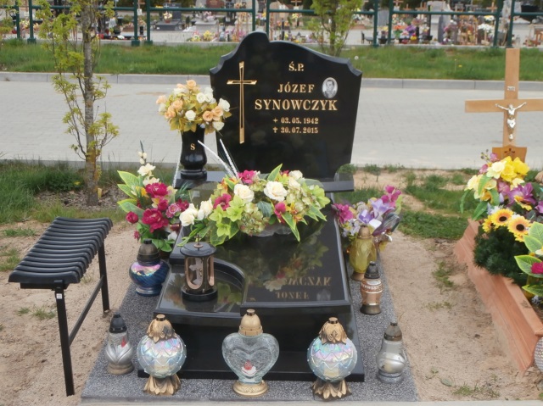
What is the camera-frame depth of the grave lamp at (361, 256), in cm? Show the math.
Edge pixels: (360, 226), (363, 276)
Actual span across the line of sight ≈ 23.4 cm
Span in pixels = √((363 - 360)² + (276 - 226)²) = 50 px
Focal length ≈ 890 px
Distance = focal length × actual span / span in pixels = 890 × 23.4 / 50 = 416.5 cm
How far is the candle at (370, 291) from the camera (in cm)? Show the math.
Edge pixels: (371, 261), (371, 315)
Actual span across the line of sight ≈ 22.8 cm
Span in pixels = 315 - 261 = 54 px
Distance = focal length × actual span / span in pixels = 890 × 22.8 / 54 = 375.8 cm
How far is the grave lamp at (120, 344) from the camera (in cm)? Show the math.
Edge pixels: (118, 312), (119, 375)
Actual span across the line of sight ≈ 23.0 cm
Span in pixels = √((119 - 118)² + (375 - 312)²) = 63 px
Distance = focal length × actual span / span in pixels = 890 × 23.0 / 63 = 324.9 cm
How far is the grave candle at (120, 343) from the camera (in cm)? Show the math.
Edge pixels: (117, 312), (119, 375)
Actual span across the line of sight ≈ 23.2 cm
Span in pixels = √((119 - 117)² + (375 - 312)²) = 63 px
Distance = focal length × actual span / span in pixels = 890 × 23.2 / 63 = 327.7 cm
